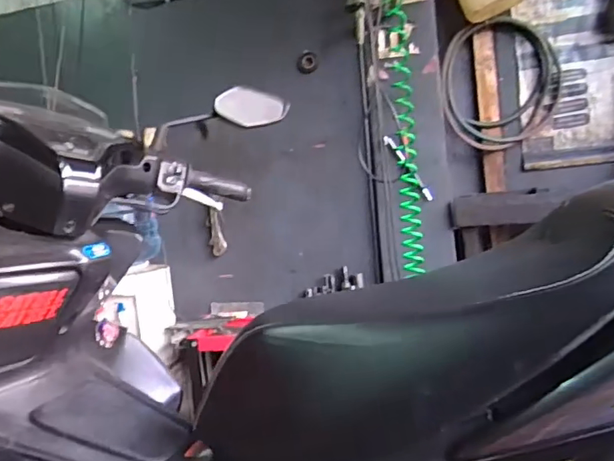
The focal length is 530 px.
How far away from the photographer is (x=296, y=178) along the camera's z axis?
1755 mm

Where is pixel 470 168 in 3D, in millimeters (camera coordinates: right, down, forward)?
(495, -190, 1647)

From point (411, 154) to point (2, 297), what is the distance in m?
1.121

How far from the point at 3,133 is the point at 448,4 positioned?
1.377 m

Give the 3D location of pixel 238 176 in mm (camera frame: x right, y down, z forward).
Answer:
(-238, -185, 1809)

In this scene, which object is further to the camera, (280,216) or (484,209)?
(280,216)

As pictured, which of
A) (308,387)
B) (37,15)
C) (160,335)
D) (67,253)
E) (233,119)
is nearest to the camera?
(308,387)

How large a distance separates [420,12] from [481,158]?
47.1 centimetres

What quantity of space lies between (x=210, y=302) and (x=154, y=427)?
99.2 centimetres

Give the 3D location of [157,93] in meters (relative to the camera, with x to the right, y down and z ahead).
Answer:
(-0.514, -0.470, 1.778)

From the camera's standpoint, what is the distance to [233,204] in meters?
1.700

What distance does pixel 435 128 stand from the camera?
1.576 m

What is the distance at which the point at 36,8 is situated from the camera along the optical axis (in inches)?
71.23

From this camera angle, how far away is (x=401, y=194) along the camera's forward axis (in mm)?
1431

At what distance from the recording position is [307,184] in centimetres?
173.3

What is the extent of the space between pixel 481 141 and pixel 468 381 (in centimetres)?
131.2

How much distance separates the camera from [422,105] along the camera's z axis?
1588mm

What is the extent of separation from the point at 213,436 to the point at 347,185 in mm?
1086

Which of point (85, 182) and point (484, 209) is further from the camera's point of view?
point (484, 209)

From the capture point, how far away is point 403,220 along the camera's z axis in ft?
4.697

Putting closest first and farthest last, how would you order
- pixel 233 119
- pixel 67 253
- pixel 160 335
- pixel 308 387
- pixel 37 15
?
pixel 308 387
pixel 67 253
pixel 233 119
pixel 160 335
pixel 37 15

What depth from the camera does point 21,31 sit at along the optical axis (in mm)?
1813

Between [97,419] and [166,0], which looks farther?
[166,0]
